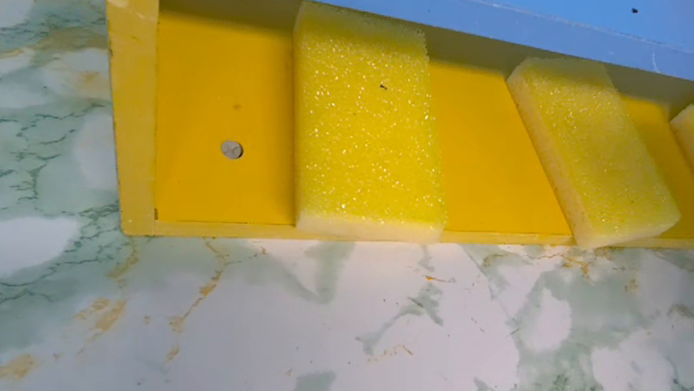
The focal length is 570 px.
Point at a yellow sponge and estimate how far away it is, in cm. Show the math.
Pixel: (366, 125)
Opposite edges: (296, 122), (435, 120)
Apparent span = √((435 - 296)² + (122 - 120)²) = 139 px
True span ≈ 7.1 cm
Depth = focal length × true span / apparent span = 570 × 7.1 / 139 = 29.1 cm
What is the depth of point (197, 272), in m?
0.24
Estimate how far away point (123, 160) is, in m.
0.20
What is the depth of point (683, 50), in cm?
20.7
